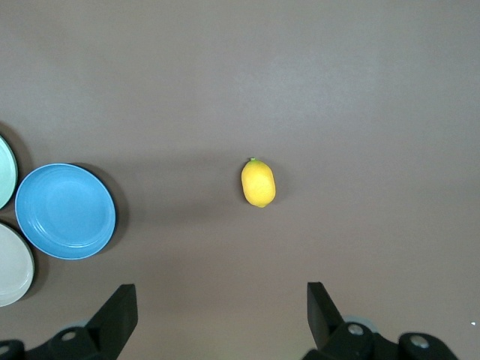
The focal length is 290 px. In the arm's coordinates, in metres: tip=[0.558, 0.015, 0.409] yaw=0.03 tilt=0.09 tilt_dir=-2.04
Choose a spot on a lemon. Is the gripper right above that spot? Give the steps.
Lemon: at (257, 175)
Where the gripper would land: (242, 174)
Offset right in the picture ≈ 0.028 m
Offset up in the picture ≈ 0.000 m
Picture right, in the arm's axes = (cos(yaw), sin(yaw)) = (cos(0.03), sin(0.03)) = (1.000, 0.030)
Picture up, in the arm's axes = (-sin(yaw), cos(yaw)) = (-0.030, 1.000)
Move = offset right × picture right + offset up × picture up = 0.028 × (1.000, 0.030) + 0.000 × (-0.030, 1.000) = (0.028, 0.001) m
Target = tip + move = (0.558, 0.015) + (0.028, 0.001) = (0.586, 0.016) m
Length of the move = √(0.028² + 0.001²) = 0.028 m
Lined up (within 0.02 m)? 0.028 ≥ 0.02, so no
